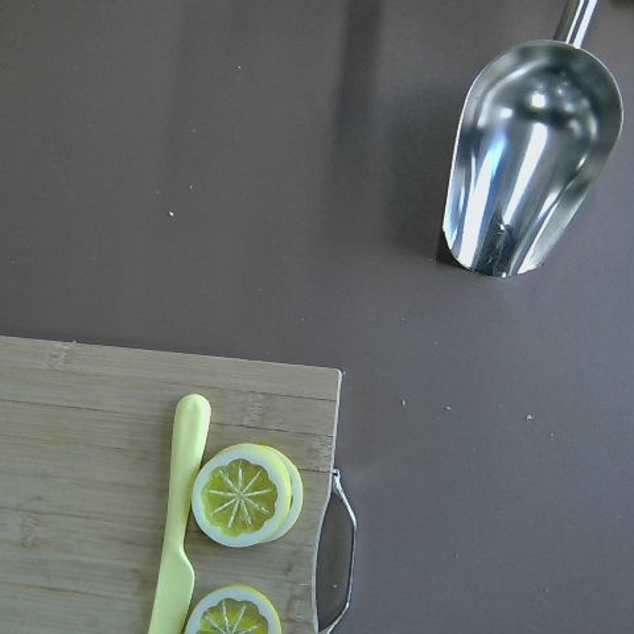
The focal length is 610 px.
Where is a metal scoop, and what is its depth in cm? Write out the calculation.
Pixel: (542, 115)
Endpoints: (467, 99), (599, 171)
Span in pixels = √((599 − 467)² + (171 − 99)²) = 150 px
Actual span ≈ 9.6 cm
Distance from the camera = focal length × actual span / span in pixels = 610 × 9.6 / 150 = 39.0 cm
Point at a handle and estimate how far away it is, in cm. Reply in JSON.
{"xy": [571, 32], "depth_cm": 38.6}
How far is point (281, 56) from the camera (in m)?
0.445
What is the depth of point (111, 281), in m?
0.426
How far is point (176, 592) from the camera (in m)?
0.372
